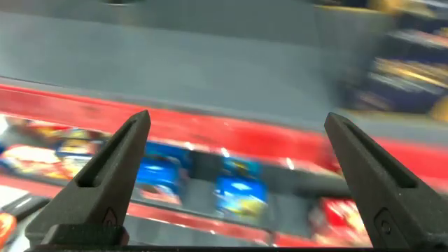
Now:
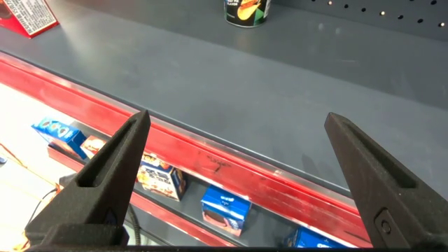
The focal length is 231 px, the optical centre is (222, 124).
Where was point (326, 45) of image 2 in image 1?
[194, 11]
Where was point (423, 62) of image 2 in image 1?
[271, 14]
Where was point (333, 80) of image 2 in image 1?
[195, 35]
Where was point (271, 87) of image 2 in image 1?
[141, 47]
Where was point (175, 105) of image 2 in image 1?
[53, 73]
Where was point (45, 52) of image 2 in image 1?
out of view
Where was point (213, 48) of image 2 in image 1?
[94, 26]
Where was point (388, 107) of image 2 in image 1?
[235, 48]
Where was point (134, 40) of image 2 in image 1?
[17, 28]
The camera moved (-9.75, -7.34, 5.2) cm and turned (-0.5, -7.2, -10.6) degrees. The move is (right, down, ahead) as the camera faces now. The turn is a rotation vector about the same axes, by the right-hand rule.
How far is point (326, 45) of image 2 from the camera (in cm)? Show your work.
Same point in image 1: (194, 11)
Lens distortion: small
With the camera's turn undone = (194, 11) rotated by (0.5, 7.2, 10.6) degrees = (244, 8)
Shift in x = 244 − 326 = -82 px
Pixels from centre = 244 − 222 = 22 px
Depth = (focal length × move right − pixels from centre × move ahead) ÷ shift = (231 × (-9.75) − 22 × 5.2) ÷ (-82) = (-2252.25 − 114.4) ÷ (-82) = -2366.65 ÷ (-82) = 28.9 cm
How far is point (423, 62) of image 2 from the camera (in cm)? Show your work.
Same point in image 1: (271, 14)
Lens distortion: small
With the camera's turn undone = (271, 14) rotated by (0.5, 7.2, 10.6) degrees = (323, 21)
Shift in x = 323 − 423 = -100 px
Pixels from centre = 323 − 222 = 101 px
Depth = (focal length × move right − pixels from centre × move ahead) ÷ shift = (231 × (-9.75) − 101 × 5.2) ÷ (-100) = (-2252.25 − 525.2) ÷ (-100) = -2777.45 ÷ (-100) = 27.8 cm
